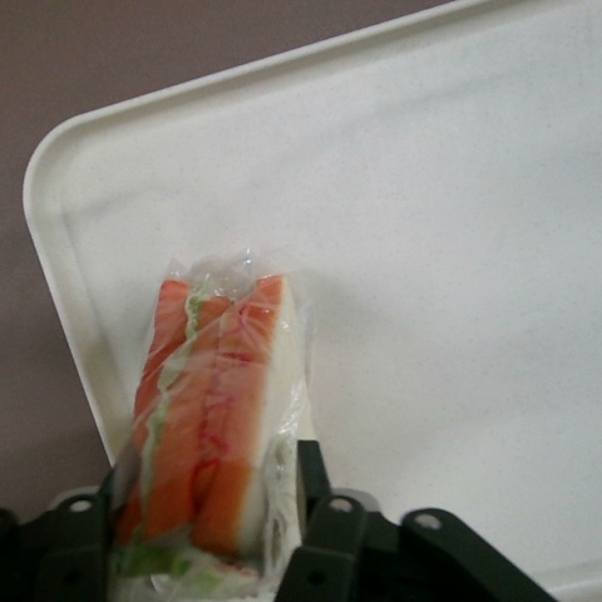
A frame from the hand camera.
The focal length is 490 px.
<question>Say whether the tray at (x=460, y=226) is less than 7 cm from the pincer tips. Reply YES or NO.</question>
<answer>NO</answer>
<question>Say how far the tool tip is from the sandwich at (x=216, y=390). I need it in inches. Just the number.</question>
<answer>1.1</answer>
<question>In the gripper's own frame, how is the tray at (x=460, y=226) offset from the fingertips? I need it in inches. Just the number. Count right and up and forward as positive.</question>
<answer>(3.7, 3.1, 2.0)</answer>
